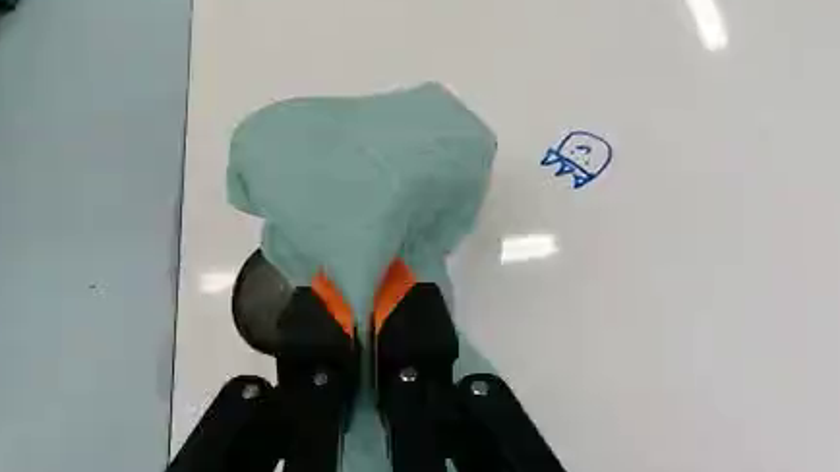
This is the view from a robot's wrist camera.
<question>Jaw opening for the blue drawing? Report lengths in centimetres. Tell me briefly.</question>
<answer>I'd put it at 3.7 centimetres.</answer>
